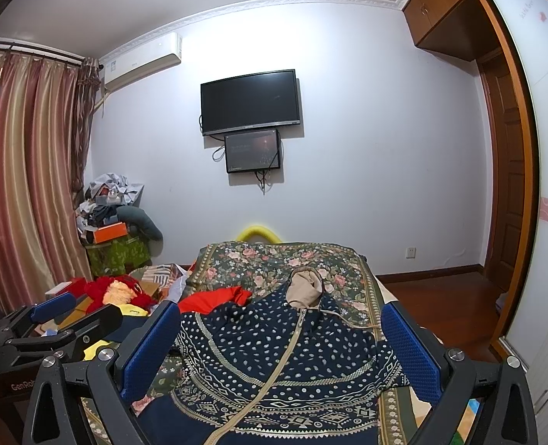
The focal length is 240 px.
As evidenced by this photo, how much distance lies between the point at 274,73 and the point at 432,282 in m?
2.08

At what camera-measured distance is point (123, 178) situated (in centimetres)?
182.4

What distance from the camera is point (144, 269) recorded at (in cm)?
131.4

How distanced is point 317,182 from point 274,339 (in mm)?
1347

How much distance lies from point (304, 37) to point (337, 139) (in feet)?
3.00

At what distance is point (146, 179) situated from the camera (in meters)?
1.84

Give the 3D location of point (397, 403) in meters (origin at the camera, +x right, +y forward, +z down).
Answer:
(0.218, 0.286, 0.316)

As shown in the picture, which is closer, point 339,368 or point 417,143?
point 339,368

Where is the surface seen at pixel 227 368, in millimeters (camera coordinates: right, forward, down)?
(-100, 425, 303)

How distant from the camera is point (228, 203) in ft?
5.93

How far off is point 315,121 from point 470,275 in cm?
195.8

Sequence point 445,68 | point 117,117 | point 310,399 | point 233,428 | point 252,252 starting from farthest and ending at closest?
point 117,117 > point 445,68 > point 252,252 > point 310,399 > point 233,428

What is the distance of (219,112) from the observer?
1599 millimetres

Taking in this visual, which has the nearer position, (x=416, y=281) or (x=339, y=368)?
(x=339, y=368)

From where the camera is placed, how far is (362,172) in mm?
1643

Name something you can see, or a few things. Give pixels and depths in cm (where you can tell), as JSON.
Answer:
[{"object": "floral bedspread", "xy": [279, 260], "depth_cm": 102.2}, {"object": "red garment", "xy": [213, 297]}, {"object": "navy hooded jacket", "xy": [286, 360], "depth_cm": 44.3}]

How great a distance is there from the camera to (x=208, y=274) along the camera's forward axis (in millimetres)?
897

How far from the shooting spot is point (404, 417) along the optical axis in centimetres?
24.6
